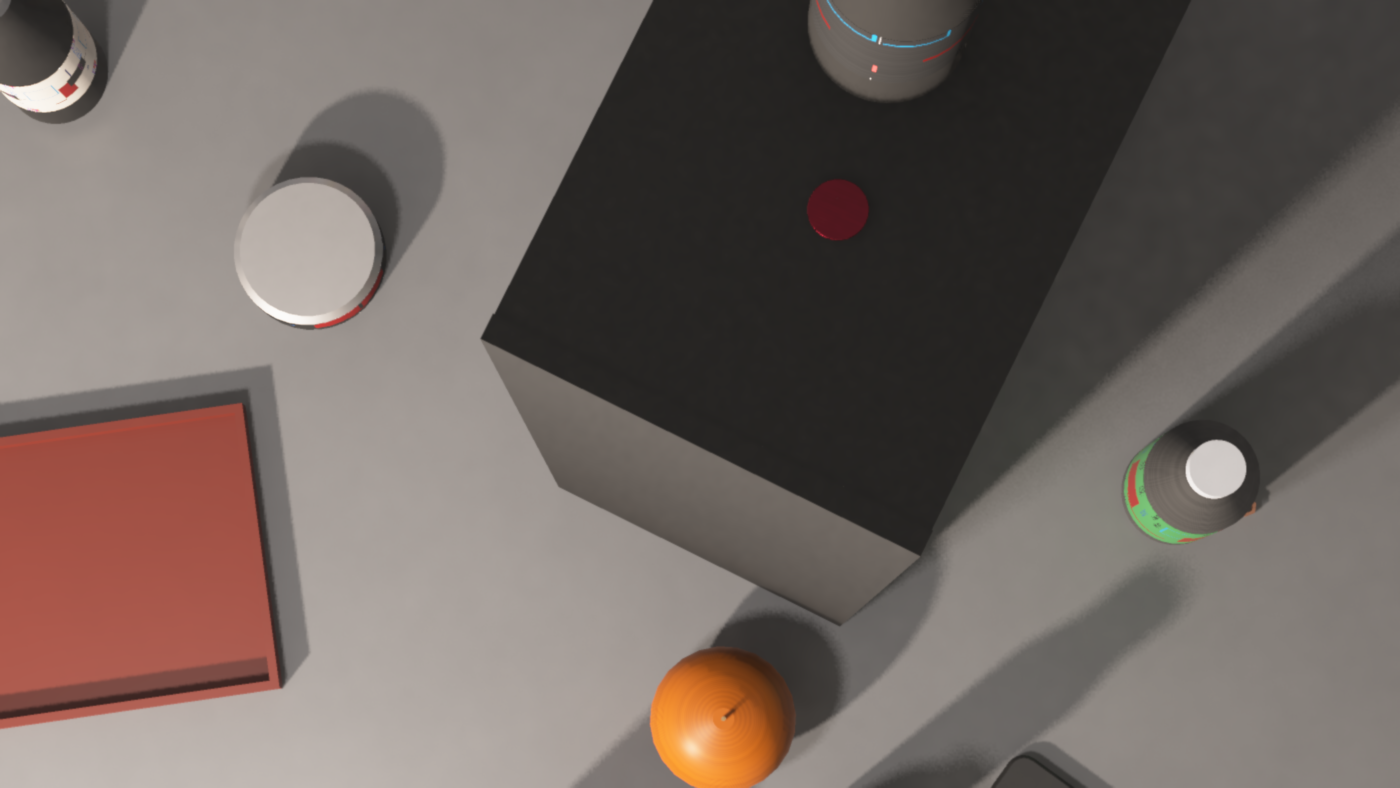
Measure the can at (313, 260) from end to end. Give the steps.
Real size ≈ 8.8 cm
Endpoints: (270, 188), (349, 319)
Size in pixels = √((349 - 270)² + (319 - 188)²) = 153 px
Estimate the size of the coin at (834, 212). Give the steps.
Real size ≈ 2.3 cm
Endpoints: (816, 231), (859, 188)
Size in pixels = √((859 - 816)² + (231 - 188)²) = 61 px
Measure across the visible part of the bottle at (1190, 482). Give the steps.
Real size ≈ 6.0 cm
Endpoints: (1165, 433), (1215, 532)
Size in pixels = √((1215 - 1165)² + (532 - 433)²) = 111 px
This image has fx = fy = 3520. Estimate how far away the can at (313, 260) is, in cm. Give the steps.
Distance = focal length × real size / size in pixels = 3520 × 8.8 / 153 = 202.5 cm
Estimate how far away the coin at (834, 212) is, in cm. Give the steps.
Distance = focal length × real size / size in pixels = 3520 × 2.3 / 61 = 132.7 cm
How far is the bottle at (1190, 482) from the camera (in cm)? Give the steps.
Distance = focal length × real size / size in pixels = 3520 × 6.0 / 111 = 190.3 cm
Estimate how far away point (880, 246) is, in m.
1.30
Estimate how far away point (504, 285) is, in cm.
204.1
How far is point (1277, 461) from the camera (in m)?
2.03
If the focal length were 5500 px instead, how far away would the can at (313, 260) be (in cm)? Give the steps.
Distance = focal length × real size / size in pixels = 5500 × 8.8 / 153 = 316.3 cm
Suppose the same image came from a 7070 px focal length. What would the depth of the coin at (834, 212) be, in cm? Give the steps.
Distance = focal length × real size / size in pixels = 7070 × 2.3 / 61 = 266.6 cm
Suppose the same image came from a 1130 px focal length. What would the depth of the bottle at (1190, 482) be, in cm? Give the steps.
Distance = focal length × real size / size in pixels = 1130 × 6.0 / 111 = 61.1 cm
